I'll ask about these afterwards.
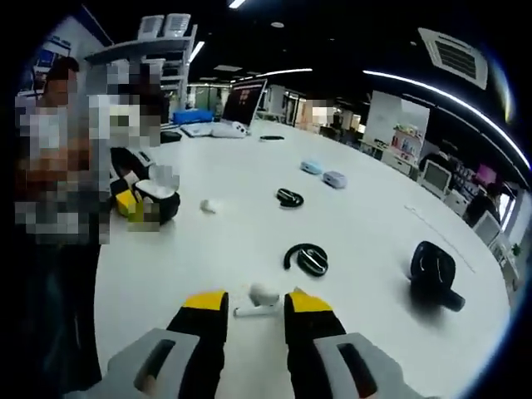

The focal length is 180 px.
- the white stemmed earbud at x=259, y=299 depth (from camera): 11.9 centimetres
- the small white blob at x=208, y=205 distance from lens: 20.5 centimetres
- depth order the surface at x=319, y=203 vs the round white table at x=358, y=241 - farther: The surface at x=319, y=203
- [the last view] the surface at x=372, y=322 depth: 10.6 centimetres
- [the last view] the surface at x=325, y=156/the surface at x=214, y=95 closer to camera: The surface at x=325, y=156
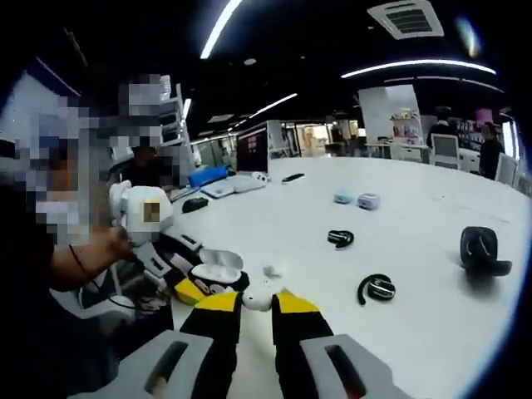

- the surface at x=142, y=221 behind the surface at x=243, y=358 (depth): 6.7 centimetres
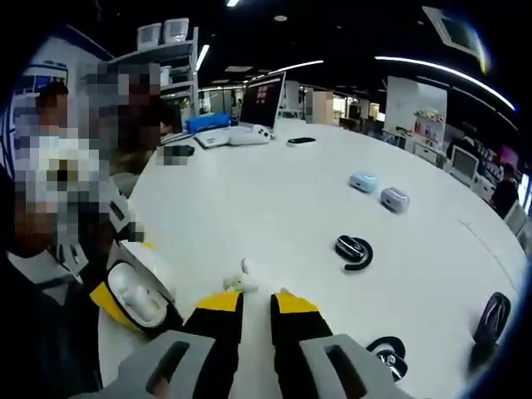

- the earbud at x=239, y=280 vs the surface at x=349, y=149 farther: The surface at x=349, y=149
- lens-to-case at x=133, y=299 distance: 7.4 centimetres
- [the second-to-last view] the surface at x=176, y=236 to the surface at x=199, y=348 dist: 19.7 centimetres
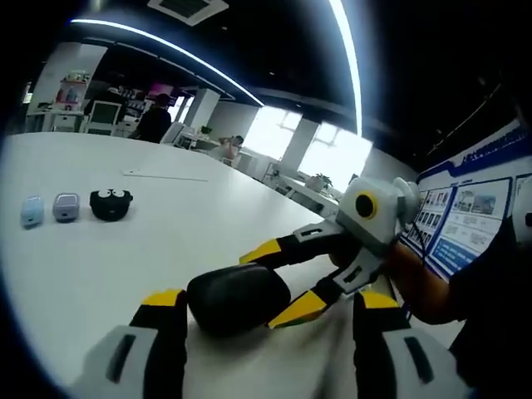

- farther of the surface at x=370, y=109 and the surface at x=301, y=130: The surface at x=301, y=130
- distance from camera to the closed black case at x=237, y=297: 11.4 centimetres
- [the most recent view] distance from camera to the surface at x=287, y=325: 11.8 centimetres
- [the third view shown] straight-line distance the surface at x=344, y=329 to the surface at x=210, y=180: 29.4 centimetres
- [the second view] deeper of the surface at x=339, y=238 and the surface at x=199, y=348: The surface at x=339, y=238
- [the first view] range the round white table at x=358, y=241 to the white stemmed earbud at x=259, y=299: 15.2 centimetres
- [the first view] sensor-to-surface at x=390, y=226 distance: 24.1 centimetres
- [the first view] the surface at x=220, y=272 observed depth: 14.0 centimetres
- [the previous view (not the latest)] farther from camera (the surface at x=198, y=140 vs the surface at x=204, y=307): The surface at x=198, y=140
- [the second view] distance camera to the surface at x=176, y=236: 21.9 centimetres
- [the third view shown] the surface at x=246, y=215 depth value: 21.5 centimetres
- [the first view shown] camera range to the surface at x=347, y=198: 30.3 centimetres
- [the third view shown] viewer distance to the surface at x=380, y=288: 11.8 centimetres
